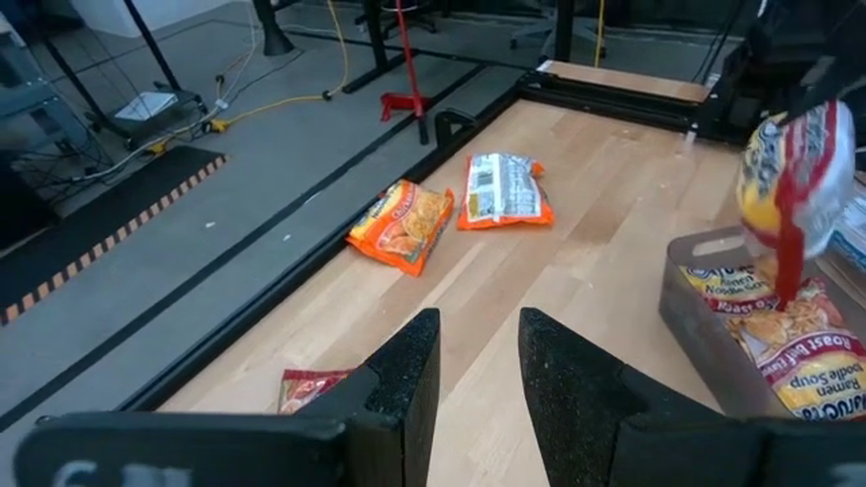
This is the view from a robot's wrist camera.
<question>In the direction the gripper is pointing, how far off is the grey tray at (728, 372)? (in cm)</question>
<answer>20.4 centimeters more.</answer>
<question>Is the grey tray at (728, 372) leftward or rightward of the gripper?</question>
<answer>right</answer>
